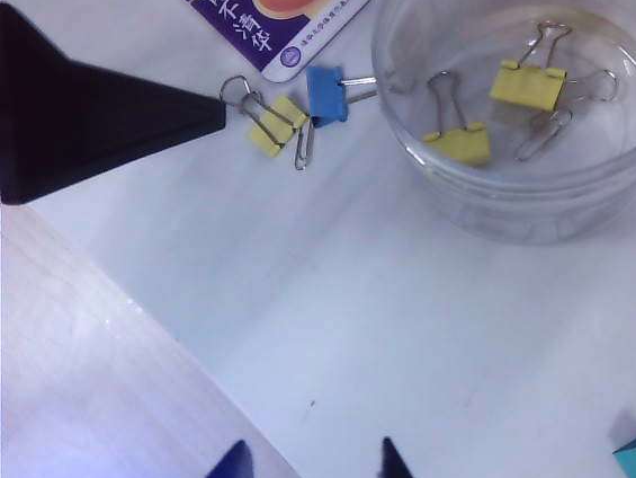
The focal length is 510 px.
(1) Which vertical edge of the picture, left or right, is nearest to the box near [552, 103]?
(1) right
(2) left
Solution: 1
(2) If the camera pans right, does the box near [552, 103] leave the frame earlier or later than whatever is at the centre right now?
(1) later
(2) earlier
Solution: 1
